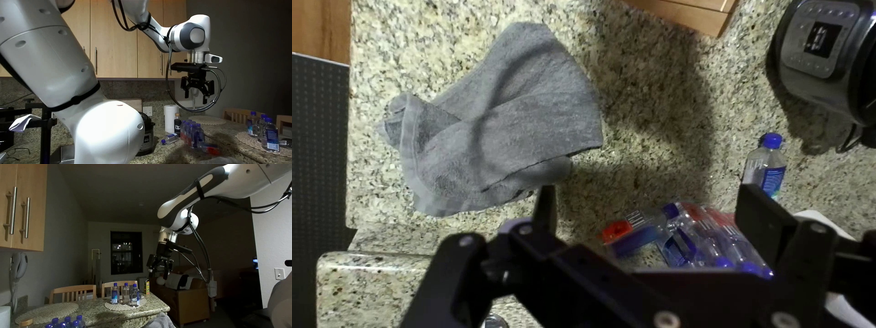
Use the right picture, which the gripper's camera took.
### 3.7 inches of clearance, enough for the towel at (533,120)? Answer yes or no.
no

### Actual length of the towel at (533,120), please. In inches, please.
About 12.1 inches.

